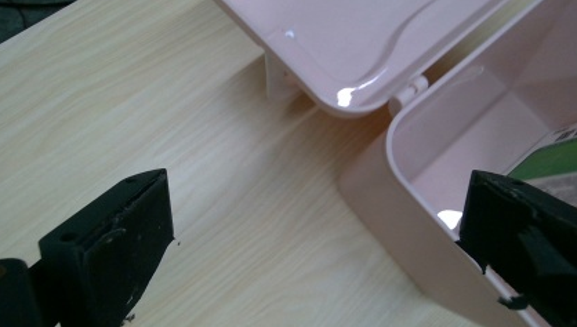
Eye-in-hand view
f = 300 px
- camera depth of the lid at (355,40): 19 cm.
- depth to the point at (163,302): 24 cm.
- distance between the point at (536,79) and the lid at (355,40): 21 cm.
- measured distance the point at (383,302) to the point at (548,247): 21 cm.
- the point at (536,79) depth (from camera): 28 cm.
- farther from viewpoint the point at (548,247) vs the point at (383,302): The point at (383,302).
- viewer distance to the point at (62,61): 28 cm.
